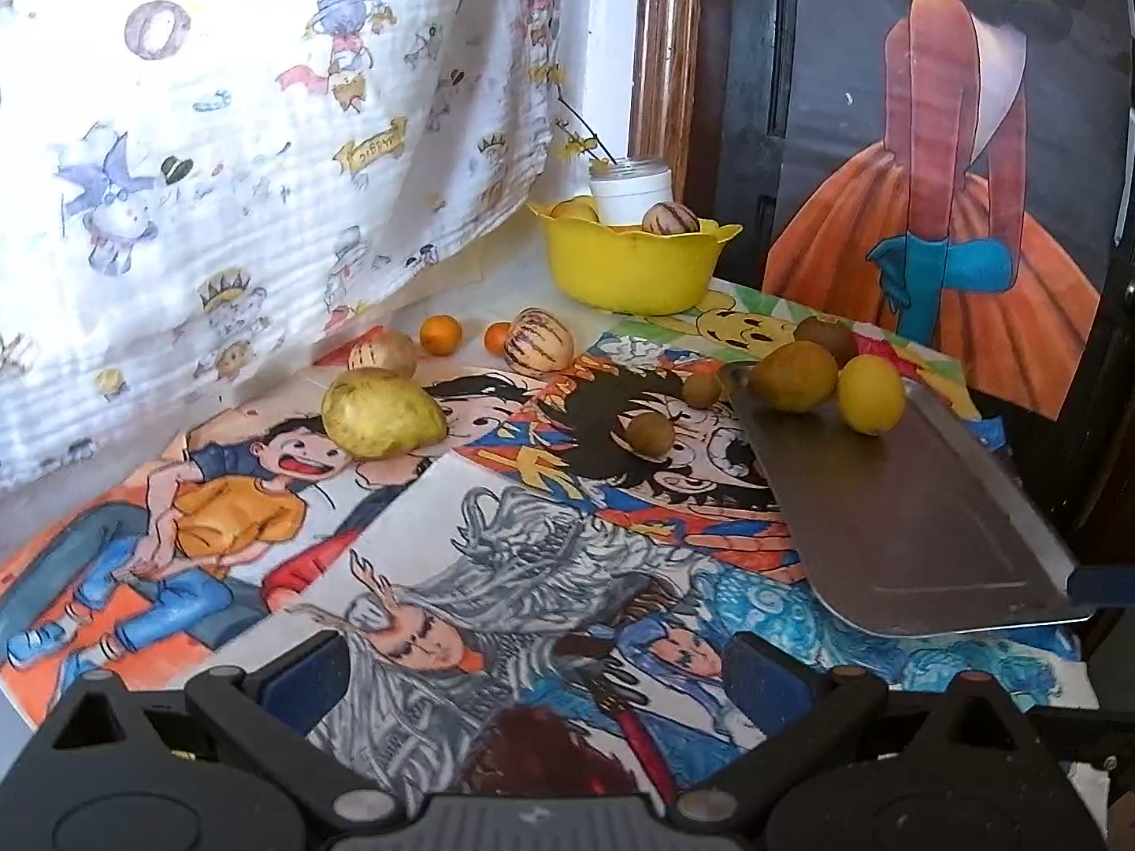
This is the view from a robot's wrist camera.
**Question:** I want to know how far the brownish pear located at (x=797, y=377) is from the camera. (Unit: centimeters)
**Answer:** 39 cm.

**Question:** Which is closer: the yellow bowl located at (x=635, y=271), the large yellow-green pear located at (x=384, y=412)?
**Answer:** The large yellow-green pear.

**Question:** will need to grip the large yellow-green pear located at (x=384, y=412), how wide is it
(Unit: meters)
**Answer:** 0.06 m.

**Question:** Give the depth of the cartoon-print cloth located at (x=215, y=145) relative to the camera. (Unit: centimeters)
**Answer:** 22 cm.

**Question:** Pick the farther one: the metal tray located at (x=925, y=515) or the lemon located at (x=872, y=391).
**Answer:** The lemon.

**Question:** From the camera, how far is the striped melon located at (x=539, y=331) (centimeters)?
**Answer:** 41 cm.

